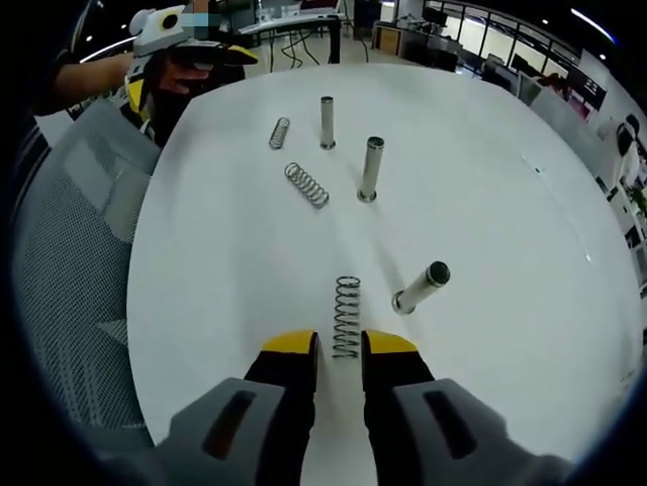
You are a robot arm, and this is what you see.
is the spot at pixel (360,108) further away than 14 inches from cam
Yes or no?
Answer: no
For this image, determine the depth of the spot at pixel (330,111). [inches]
Answer: 7.1 inches
Which sits closer to the camera, the spot at pixel (205,189) or the spot at pixel (377,261), in this frame?
Answer: the spot at pixel (377,261)
How far is the spot at pixel (500,247) from where the picture was taken? [inches]
Answer: 6.1 inches
